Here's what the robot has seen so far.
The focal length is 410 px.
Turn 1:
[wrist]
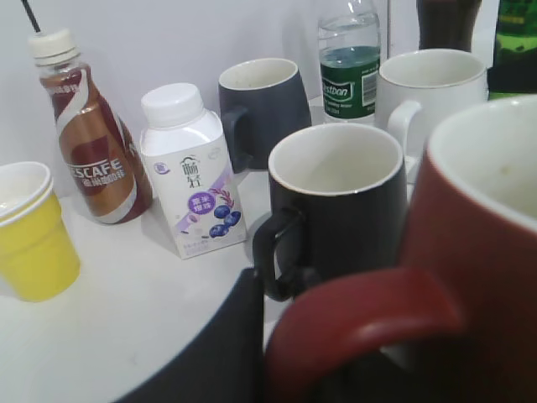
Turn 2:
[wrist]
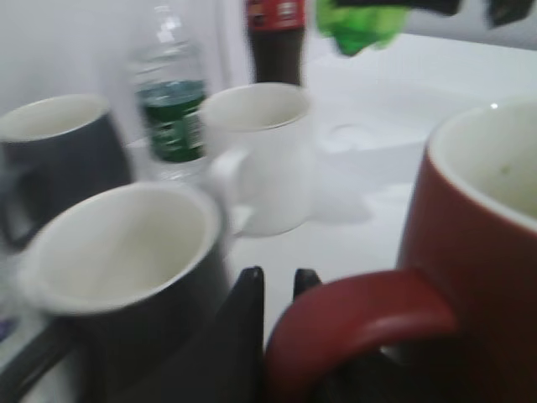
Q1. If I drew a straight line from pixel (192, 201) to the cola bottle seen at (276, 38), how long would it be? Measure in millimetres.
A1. 228mm

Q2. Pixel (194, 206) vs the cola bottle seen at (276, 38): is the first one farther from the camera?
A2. nope

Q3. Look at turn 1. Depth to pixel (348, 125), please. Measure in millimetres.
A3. Depth: 277mm.

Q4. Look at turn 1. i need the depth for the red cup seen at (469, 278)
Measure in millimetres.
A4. About 74mm.

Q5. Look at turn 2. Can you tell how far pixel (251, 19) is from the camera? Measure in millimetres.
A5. It's 371mm away.

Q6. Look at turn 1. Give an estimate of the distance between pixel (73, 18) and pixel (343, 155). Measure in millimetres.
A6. About 263mm, straight-line.

